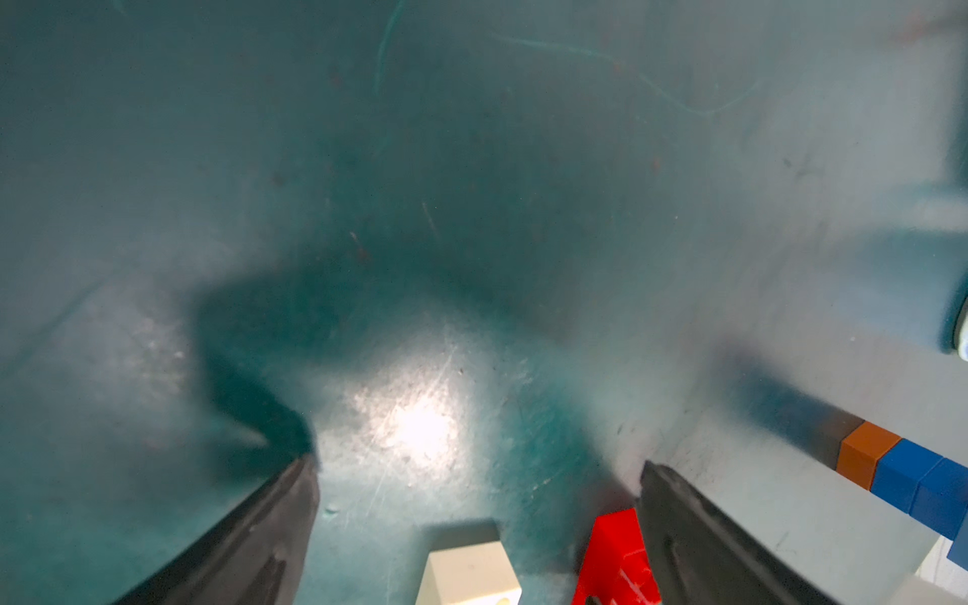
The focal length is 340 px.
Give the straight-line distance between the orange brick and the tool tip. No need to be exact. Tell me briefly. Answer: The fingertips are 0.31 m from the orange brick.
